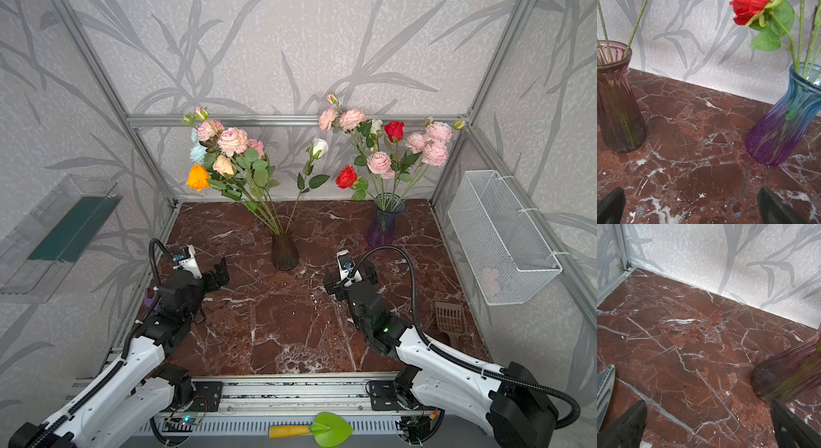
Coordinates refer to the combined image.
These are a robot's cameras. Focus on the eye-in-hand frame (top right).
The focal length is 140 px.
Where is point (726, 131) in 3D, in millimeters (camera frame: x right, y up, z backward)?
(52, -57, -433)

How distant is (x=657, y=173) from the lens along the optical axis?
0.293 meters

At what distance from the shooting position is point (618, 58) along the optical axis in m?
0.233

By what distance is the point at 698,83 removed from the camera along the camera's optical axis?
614 millimetres

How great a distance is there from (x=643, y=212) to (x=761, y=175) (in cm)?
28.3

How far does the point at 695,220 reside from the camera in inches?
9.98

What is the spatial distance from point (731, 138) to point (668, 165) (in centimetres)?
19.8

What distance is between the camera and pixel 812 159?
1.417 feet

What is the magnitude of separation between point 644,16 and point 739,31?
1.146 feet

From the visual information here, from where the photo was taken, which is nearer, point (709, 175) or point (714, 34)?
point (709, 175)

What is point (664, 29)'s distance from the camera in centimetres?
50.4

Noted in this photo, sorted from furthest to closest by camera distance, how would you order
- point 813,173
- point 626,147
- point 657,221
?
point 813,173, point 626,147, point 657,221

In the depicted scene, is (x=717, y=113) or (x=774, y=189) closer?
(x=774, y=189)

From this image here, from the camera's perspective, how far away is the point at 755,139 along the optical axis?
364mm

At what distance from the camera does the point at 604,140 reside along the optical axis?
0.915 ft

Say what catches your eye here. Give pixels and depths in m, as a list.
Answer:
- blue-to-purple vase (790,128): 0.309 m
- brownish-pink ribbed vase (615,111): 0.239 m

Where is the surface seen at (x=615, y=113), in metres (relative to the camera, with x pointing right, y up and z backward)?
(-0.182, -0.002, -0.242)

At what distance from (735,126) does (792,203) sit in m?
0.222
